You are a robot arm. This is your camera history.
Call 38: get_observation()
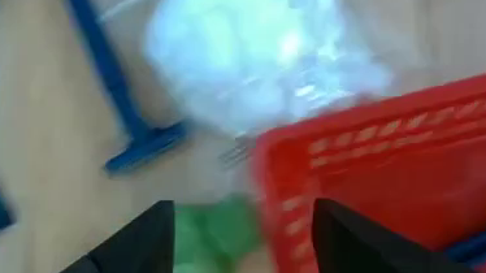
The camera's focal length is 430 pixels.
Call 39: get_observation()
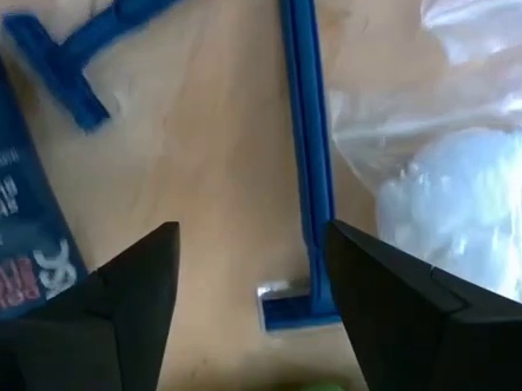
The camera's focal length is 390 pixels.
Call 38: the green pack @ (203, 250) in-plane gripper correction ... left: 1.4 cm; down: 3.3 cm
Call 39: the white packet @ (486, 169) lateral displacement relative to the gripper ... right: 6.5 cm
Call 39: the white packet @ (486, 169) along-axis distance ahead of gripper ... 0.9 cm
